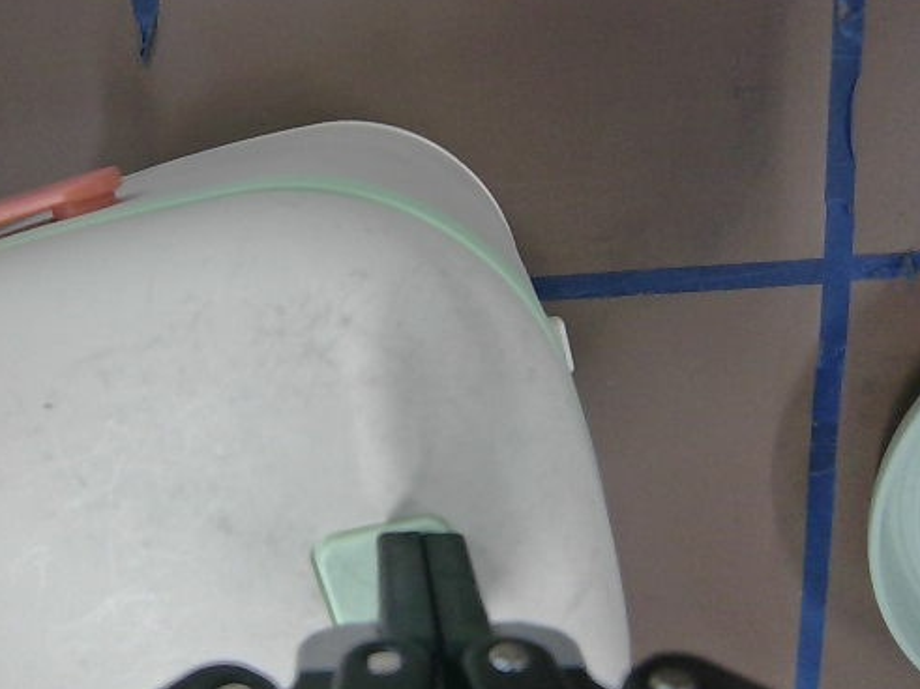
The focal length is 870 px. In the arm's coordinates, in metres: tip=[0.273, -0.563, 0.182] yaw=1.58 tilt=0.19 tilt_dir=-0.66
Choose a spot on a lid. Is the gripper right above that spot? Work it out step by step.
Lid: at (911, 498)
Where the gripper would land: (442, 311)
Gap right in the image ≈ 0.177 m
Gap up in the image ≈ -0.070 m
Image right, in the arm's axes = (cos(yaw), sin(yaw)) = (cos(1.58), sin(1.58)) = (-0.009, 1.000)
Image up, in the arm's axes = (-sin(yaw), cos(yaw)) = (-1.000, -0.009)
Move = gap right · image right + gap up · image up = 0.177 · (-0.009, 1.000) + (-0.070) · (-1.000, -0.009) = (0.068, 0.178) m
Target = tip + move = (0.273, -0.563) + (0.068, 0.178) = (0.341, -0.385) m
Length of the move = √(0.068² + 0.178²) = 0.191 m
Lined up (within 0.02 m)? 0.191 ≥ 0.02, so no
